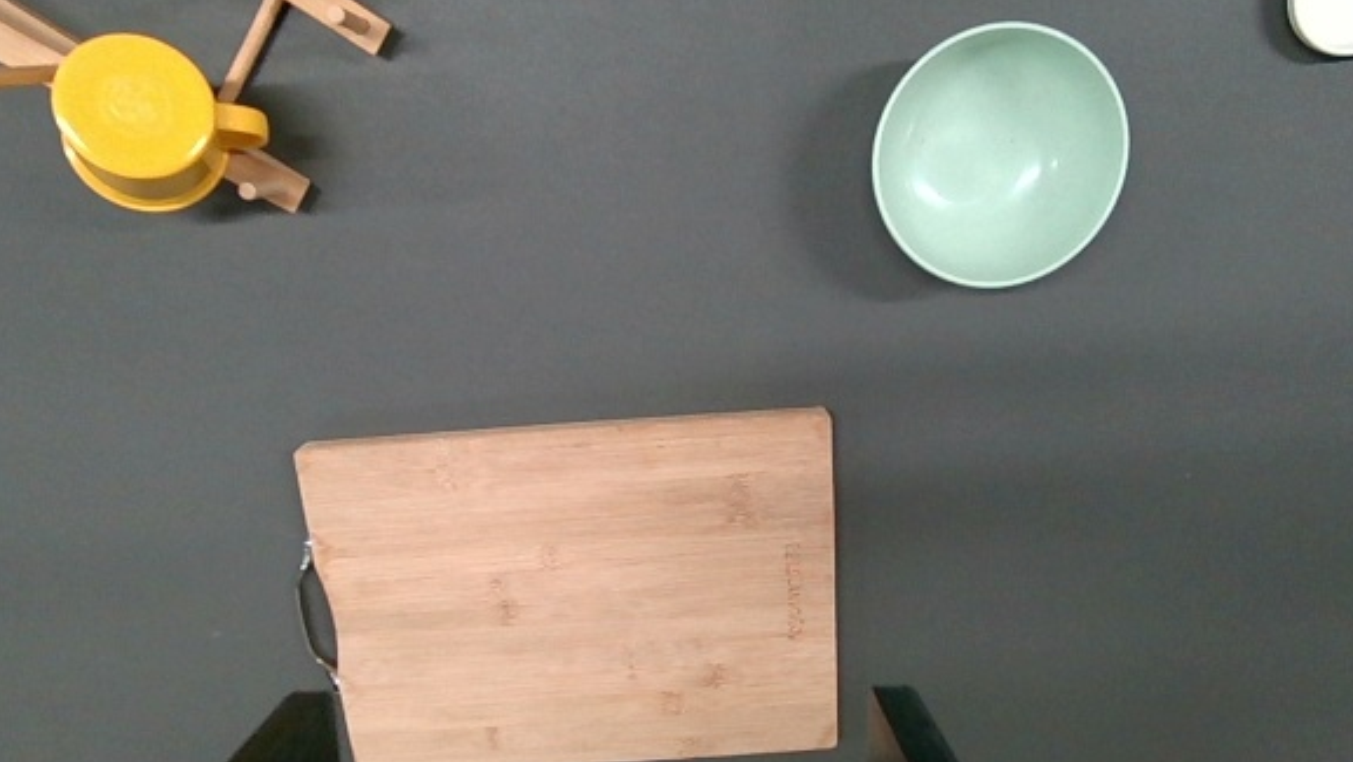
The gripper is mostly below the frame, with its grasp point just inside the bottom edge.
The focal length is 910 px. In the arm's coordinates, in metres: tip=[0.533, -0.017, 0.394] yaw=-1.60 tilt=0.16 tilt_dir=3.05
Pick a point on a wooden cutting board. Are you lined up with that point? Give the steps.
Wooden cutting board: at (601, 592)
Spot straight below the gripper: (651, 346)
Error right in the image ≈ -0.036 m
Error up in the image ≈ -0.157 m
Image right, in the arm's axes = (cos(yaw), sin(yaw)) = (cos(-1.60), sin(-1.60)) = (-0.029, -1.000)
Image up, in the arm's axes = (-sin(yaw), cos(yaw)) = (1.000, -0.029)
Move = error right × image right + error up × image up = -0.036 × (-0.029, -1.000) + (-0.157) × (1.000, -0.029) = (-0.156, 0.041) m
Goal = tip + move = (0.533, -0.017) + (-0.156, 0.041) = (0.377, 0.024) m
Distance to move = √((-0.156)² + 0.041²) = 0.161 m
Lined up (within 0.02 m)? 0.161 ≥ 0.02, so no
